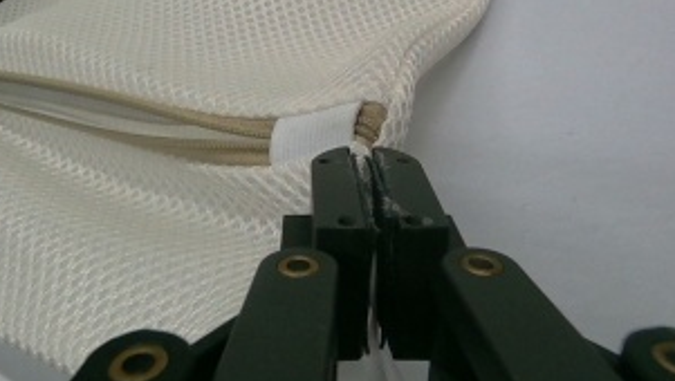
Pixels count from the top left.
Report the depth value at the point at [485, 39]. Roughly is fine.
approximately 7 in
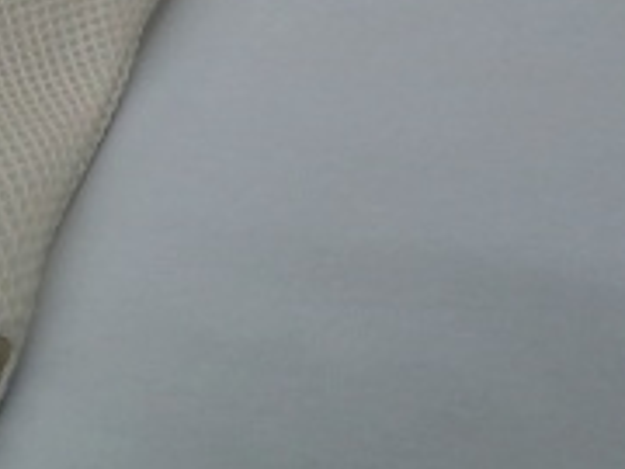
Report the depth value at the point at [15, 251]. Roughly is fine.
approximately 7 in
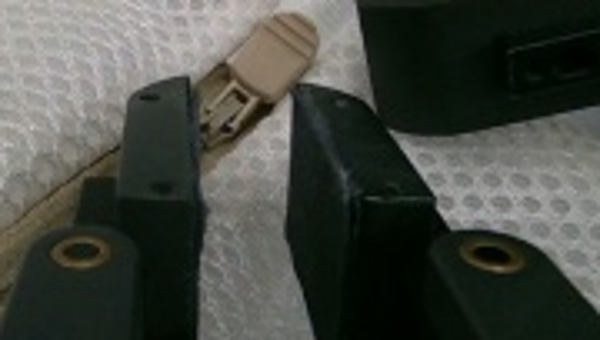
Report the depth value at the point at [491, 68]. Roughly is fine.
approximately 4 in
